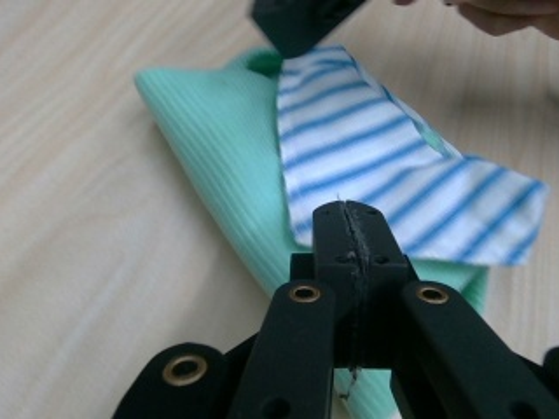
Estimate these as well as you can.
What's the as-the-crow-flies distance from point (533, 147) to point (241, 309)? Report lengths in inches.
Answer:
Approx. 8.1 inches.
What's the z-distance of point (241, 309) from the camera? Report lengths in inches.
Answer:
Approx. 5.9 inches.
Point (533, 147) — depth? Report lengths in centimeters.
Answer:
Approx. 22.7 centimeters.
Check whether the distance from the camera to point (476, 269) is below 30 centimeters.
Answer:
Yes.
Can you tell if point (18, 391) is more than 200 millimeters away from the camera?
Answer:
No.
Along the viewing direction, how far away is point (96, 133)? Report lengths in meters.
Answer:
Approx. 0.184 meters.
